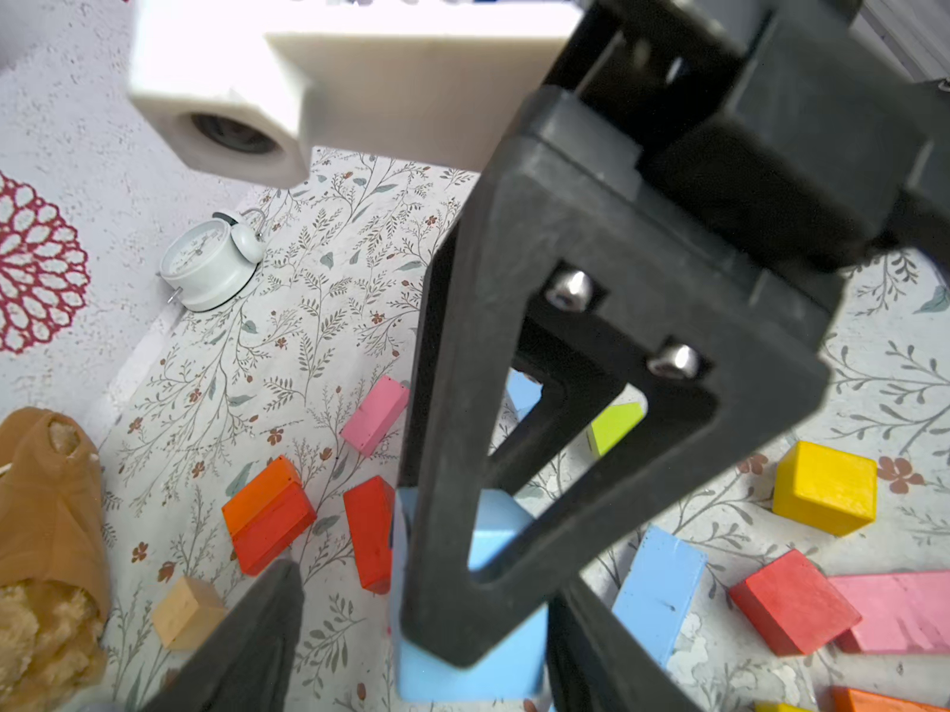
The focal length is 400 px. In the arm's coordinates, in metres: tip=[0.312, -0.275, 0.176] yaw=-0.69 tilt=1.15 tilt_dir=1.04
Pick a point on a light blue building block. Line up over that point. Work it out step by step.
Light blue building block: pixel (505, 676)
Where the gripper would land: (529, 633)
Offset right in the image ≈ 0.016 m, after correcting for the viewing angle (in raw pixels, the point is left of the landing spot)
Offset up in the image ≈ -0.018 m
Image right, in the arm's axes = (cos(yaw), sin(yaw)) = (cos(-0.69), sin(-0.69)) = (0.771, -0.637)
Image up, in the arm's axes = (-sin(yaw), cos(yaw)) = (0.637, 0.771)
Move = offset right × image right + offset up × image up = 0.016 × (0.771, -0.637) + (-0.018) × (0.637, 0.771) = (0.001, -0.024) m
Goal = tip + move = (0.312, -0.275) + (0.001, -0.024) = (0.313, -0.299) m
Distance to move = √(0.001² + (-0.024)²) = 0.024 m
Lined up before the move (within 0.02 m)? 0.024 ≥ 0.02, so no
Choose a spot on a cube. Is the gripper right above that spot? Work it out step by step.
Cube: pixel (826, 480)
Where the gripper would land: (529, 633)
Offset right in the image ≈ 0.158 m
Offset up in the image ≈ 0.055 m
Image right, in the arm's axes = (cos(yaw), sin(yaw)) = (cos(-0.69), sin(-0.69)) = (0.771, -0.637)
Image up, in the arm's axes = (-sin(yaw), cos(yaw)) = (0.637, 0.771)
Move = offset right × image right + offset up × image up = 0.158 × (0.771, -0.637) + 0.055 × (0.637, 0.771) = (0.157, -0.058) m
Goal = tip + move = (0.312, -0.275) + (0.157, -0.058) = (0.469, -0.333) m
Distance to move = √(0.157² + (-0.058)²) = 0.167 m
Lined up (within 0.02 m)? 0.167 ≥ 0.02, so no
